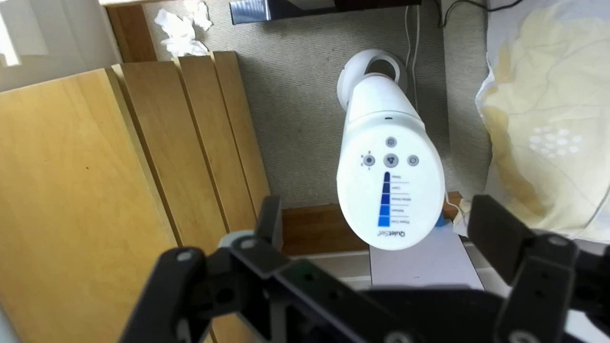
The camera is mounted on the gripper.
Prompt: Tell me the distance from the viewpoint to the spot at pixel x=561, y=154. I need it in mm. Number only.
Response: 622

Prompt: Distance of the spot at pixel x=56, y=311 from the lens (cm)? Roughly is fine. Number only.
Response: 83

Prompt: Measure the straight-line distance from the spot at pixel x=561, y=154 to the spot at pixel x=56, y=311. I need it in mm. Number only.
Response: 1129

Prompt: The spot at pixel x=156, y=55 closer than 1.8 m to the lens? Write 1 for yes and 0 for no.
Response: 1

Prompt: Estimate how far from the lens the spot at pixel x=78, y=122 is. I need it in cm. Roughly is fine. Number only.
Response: 65

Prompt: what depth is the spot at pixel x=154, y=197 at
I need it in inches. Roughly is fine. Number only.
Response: 27

